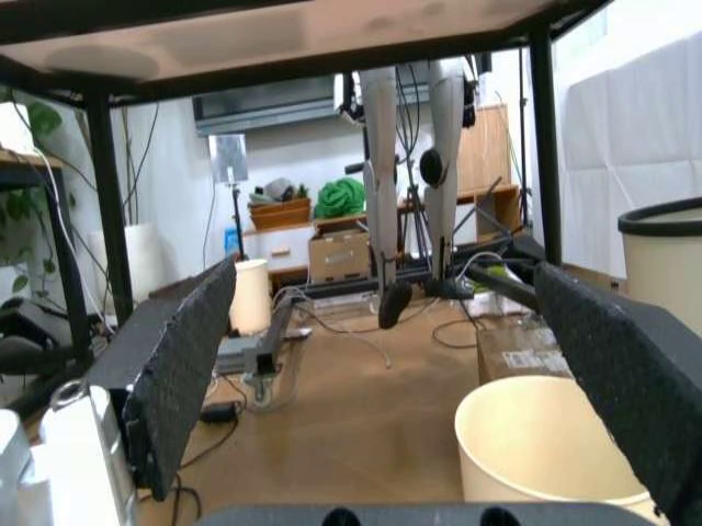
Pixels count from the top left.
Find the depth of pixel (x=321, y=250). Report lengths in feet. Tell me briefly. Estimated at 6.7 ft.
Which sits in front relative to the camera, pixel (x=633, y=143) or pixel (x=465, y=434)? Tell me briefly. Should be pixel (x=465, y=434).
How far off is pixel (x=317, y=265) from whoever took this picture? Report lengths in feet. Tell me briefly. Maybe 6.8 ft.
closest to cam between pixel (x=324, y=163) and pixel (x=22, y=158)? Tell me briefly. That would be pixel (x=22, y=158).
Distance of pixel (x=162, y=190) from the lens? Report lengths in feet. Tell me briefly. About 8.3 ft.
